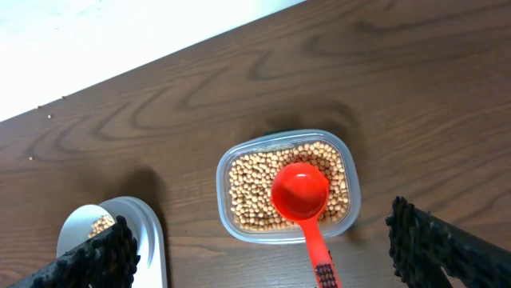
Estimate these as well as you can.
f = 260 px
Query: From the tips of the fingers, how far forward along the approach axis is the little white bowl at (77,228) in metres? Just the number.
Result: 0.225
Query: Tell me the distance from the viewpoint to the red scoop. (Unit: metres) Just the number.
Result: 0.302
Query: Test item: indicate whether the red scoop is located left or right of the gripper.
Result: right
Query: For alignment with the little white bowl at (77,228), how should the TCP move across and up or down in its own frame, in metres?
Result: left 0.267, then down 0.207
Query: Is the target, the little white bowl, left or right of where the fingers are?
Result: left
